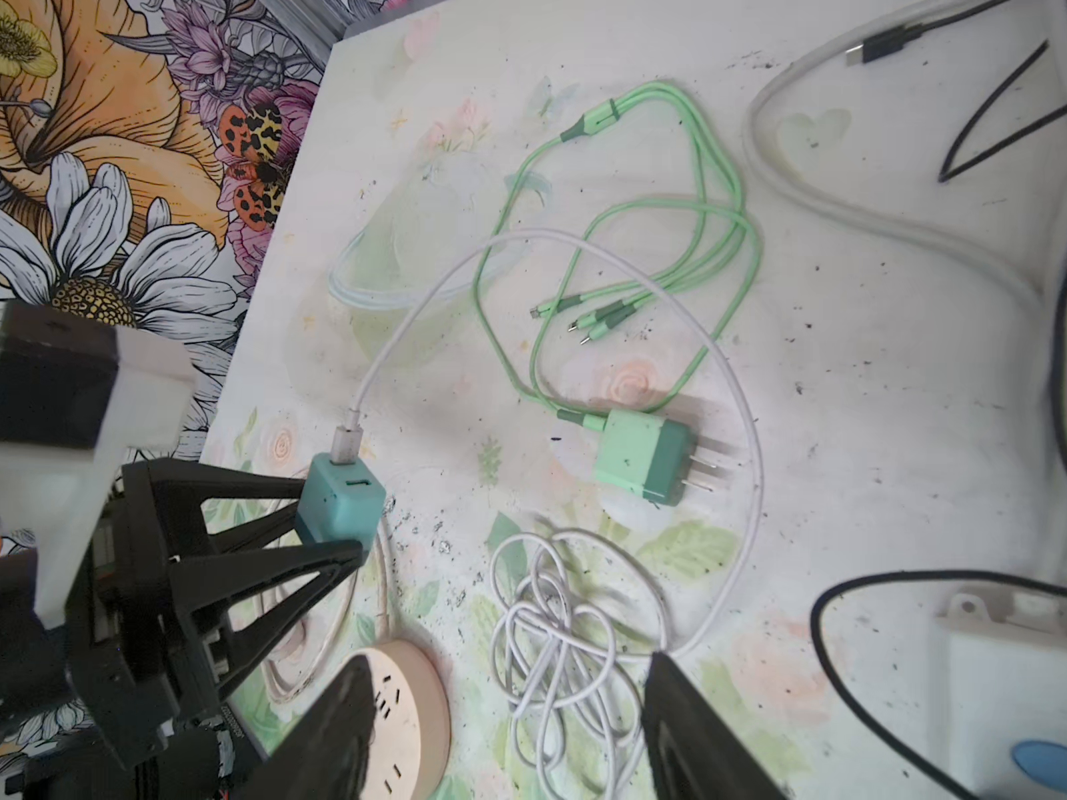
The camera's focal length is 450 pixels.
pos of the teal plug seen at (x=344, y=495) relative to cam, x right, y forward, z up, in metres (-0.076, 0.210, -0.032)
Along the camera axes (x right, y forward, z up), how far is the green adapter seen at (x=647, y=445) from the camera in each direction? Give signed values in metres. (0.074, 0.236, -0.011)
